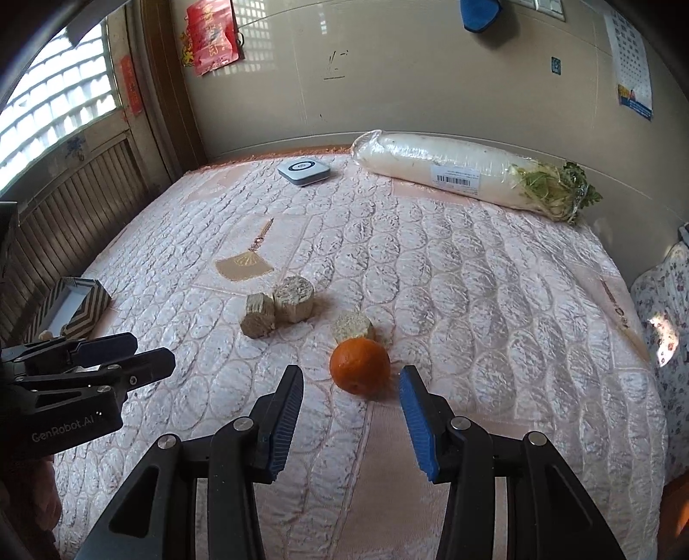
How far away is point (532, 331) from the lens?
0.525ft

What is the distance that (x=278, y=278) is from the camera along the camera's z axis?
0.227 m

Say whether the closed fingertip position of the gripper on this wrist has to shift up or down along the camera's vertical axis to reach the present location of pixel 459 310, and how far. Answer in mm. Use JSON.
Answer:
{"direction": "up", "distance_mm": 33}

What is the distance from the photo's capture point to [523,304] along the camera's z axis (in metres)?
0.177

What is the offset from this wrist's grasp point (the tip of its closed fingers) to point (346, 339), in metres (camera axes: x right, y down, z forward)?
(-0.001, -0.016, 0.033)

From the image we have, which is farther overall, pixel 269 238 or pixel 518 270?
pixel 269 238

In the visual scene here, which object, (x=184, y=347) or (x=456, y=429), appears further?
(x=184, y=347)

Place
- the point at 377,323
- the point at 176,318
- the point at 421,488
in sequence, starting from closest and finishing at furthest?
the point at 421,488 → the point at 377,323 → the point at 176,318

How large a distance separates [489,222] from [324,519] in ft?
0.978

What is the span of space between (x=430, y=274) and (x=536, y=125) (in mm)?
621

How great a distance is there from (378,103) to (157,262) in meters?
0.586

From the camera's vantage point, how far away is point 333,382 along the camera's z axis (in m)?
0.159

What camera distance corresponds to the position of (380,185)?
317 millimetres

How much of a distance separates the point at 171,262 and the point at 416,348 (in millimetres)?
290

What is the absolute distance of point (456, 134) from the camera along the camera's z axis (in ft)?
1.681

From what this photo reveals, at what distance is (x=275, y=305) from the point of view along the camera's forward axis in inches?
7.32

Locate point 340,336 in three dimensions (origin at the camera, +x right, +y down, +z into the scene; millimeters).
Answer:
(-4, 19, 165)

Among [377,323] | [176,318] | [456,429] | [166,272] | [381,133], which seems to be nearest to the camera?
[456,429]

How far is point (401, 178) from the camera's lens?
0.323 meters

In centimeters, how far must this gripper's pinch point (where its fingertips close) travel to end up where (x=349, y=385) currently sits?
1.2

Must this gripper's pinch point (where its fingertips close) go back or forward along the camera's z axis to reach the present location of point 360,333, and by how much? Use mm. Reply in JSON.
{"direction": "forward", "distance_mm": 33}

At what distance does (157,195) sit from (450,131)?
81.5 cm

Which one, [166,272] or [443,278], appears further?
[166,272]

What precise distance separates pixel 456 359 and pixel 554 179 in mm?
240

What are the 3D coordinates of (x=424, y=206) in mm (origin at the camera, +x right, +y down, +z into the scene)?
(89, -113, 277)

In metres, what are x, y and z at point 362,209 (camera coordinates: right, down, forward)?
(0.019, -0.109, 0.285)

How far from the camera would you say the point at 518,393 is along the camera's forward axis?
13.4 centimetres
